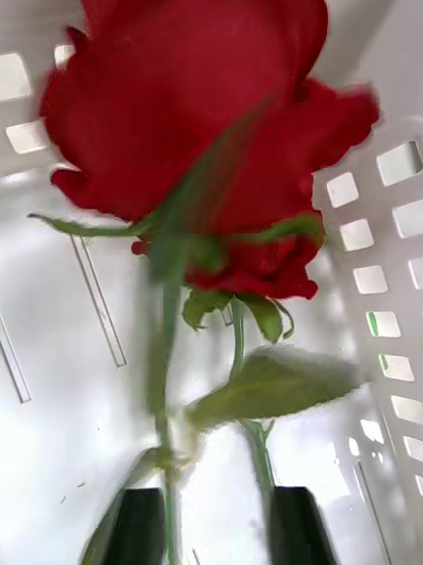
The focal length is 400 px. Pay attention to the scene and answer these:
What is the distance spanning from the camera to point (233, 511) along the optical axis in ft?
0.677

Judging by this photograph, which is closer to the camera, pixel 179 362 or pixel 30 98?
pixel 30 98

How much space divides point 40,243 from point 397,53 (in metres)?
0.173

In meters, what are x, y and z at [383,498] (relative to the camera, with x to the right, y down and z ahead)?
(0.102, 0.128, 0.230)

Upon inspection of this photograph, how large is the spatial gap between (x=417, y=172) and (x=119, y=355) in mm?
157

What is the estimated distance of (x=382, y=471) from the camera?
23.1cm

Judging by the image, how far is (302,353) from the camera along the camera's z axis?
0.221m

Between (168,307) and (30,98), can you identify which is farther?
(168,307)

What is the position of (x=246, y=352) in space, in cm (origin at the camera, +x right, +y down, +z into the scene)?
(1.9, 3.7, 21.3)

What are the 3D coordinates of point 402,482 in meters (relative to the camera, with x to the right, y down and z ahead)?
(0.113, 0.119, 0.232)

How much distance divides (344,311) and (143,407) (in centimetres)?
12.3

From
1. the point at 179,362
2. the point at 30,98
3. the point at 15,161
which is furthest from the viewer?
the point at 179,362

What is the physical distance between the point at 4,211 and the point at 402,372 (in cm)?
21.5

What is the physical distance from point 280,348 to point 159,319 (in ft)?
0.223

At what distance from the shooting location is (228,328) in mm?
211

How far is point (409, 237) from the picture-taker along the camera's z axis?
7.21 inches

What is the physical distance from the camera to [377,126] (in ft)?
0.591

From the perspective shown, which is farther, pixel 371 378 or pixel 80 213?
pixel 371 378

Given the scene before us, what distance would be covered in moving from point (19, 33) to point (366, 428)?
0.792 feet

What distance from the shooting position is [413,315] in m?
0.195

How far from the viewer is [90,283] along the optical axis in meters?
0.194

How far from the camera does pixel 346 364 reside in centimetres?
22.7

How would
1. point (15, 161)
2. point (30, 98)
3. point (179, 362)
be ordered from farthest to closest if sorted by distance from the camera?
1. point (179, 362)
2. point (15, 161)
3. point (30, 98)
